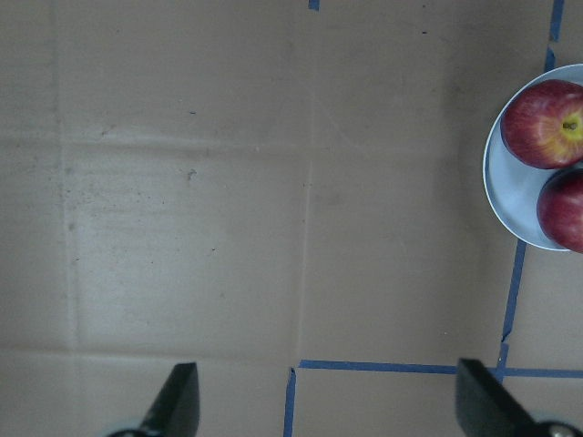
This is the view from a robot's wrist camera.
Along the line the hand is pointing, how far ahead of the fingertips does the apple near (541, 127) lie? 8.4 inches
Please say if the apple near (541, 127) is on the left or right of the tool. right
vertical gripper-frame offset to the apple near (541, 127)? up by 4.5 inches
